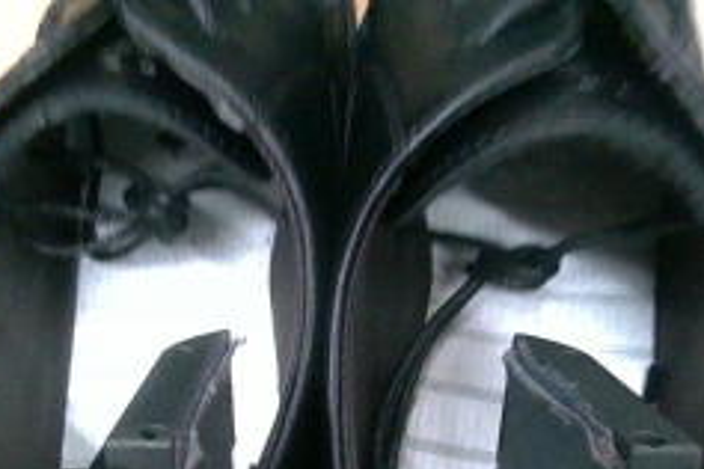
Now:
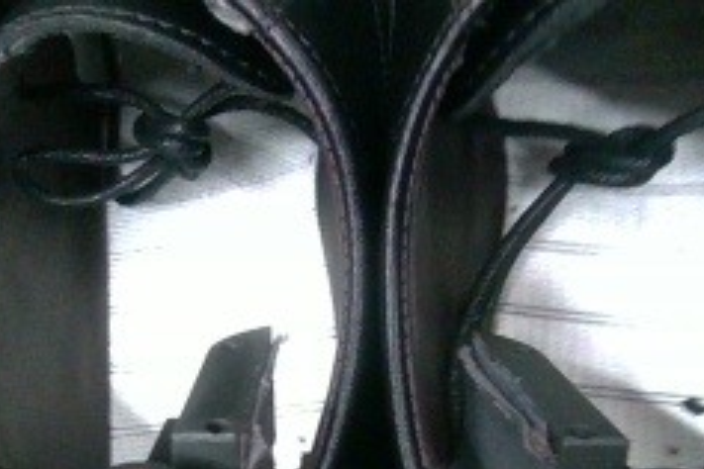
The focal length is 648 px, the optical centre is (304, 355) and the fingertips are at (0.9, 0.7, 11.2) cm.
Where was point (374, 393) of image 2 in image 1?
[313, 421]
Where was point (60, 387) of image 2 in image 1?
[23, 415]
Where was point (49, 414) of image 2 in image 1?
[9, 437]
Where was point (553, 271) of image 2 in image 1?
[466, 354]
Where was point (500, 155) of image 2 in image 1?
[427, 256]
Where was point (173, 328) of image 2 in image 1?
[122, 374]
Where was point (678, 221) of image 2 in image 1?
[565, 322]
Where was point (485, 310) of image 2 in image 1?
[408, 382]
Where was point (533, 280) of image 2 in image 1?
[448, 360]
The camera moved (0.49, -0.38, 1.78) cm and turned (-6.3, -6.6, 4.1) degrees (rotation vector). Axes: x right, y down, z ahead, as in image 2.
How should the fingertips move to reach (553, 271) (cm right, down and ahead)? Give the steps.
In image 1: (466, 354)
Lens distortion: small
Without the rotation = (466, 354) rotated by (6.3, 6.6, -4.1) degrees = (546, 266)
Shift in x = 546 - 553 = -7 px, too small to triangulate
Depth by eye ~ 14.1 cm
Right of the camera = (x - centre x) * depth / focal length = (553 - 304) * 14.1 / 648 = 5.4 cm
Down from the camera = (y - centre y) * depth / focal length = (271 - 355) * 14.1 / 648 = -1.8 cm
From the fingertips = (right, down, depth) - fingertips = (5.4, -1.8, 14.1) - (0.9, 0.7, 11.2) = (4.5, -2.5, 2.9) cm
Between the fingers? no
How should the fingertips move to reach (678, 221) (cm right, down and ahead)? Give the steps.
In image 1: (565, 322)
Lens distortion: small, but there's too little parallax to triangulate reliably
Depth by eye ~ 13.6 cm
Right of the camera = (x - centre x) * depth / focal length = (678 - 304) * 13.6 / 648 = 7.8 cm
Down from the camera = (y - centre y) * depth / focal length = (221 - 355) * 13.6 / 648 = -2.8 cm
From the fingertips = (right, down, depth) - fingertips = (7.8, -2.8, 13.6) - (0.9, 0.7, 11.2) = (6.9, -3.5, 2.4) cm
Between the fingers? no
